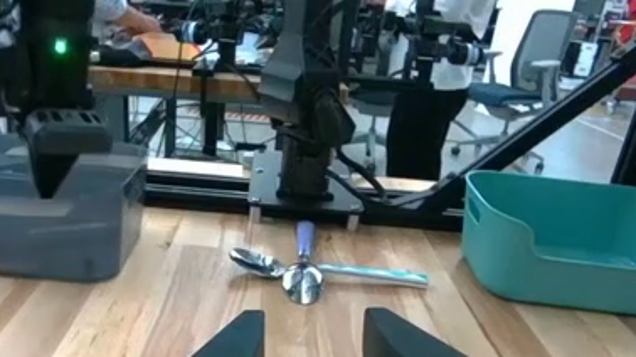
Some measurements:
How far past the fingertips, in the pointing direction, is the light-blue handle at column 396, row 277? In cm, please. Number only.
35.3
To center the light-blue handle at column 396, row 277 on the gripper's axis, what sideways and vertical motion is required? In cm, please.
right by 10.1, then down by 14.3
